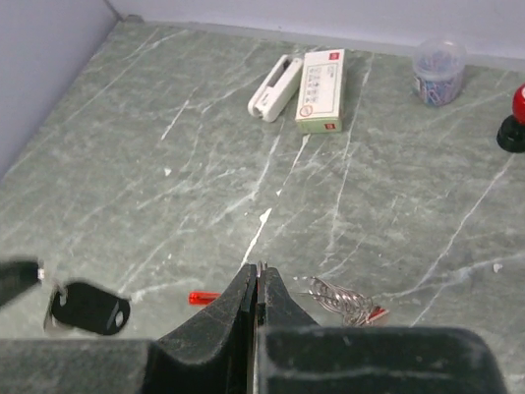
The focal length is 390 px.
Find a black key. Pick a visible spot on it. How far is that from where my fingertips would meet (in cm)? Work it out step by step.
Where the fingertips would meet: at (267, 270), depth ~ 14.9 cm
Black key: at (91, 309), depth ~ 18.3 cm
Ahead = object depth - fingertip depth = 18.3 - 14.9 = 3.4 cm
Right of the fingertips ~ -8.4 cm
Down from the fingertips ~ 2.2 cm
Straight-line distance = sqrt(ahead**2 + right**2 + down**2) = sqrt(3.4**2 + (-8.4)**2 + 2.2**2) = 9.3 cm
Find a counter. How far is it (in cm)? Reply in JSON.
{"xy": [150, 171], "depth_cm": 57.7}
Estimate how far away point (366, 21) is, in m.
0.55
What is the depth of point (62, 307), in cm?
17.2
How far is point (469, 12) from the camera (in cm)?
46.9
